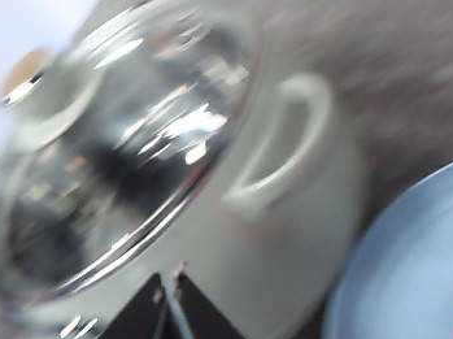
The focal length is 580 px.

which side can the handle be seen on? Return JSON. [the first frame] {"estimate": "right"}
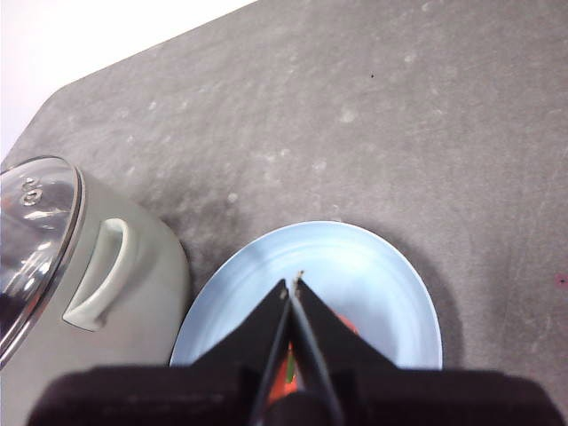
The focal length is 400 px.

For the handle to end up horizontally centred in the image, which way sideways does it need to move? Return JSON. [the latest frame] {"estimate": "right"}
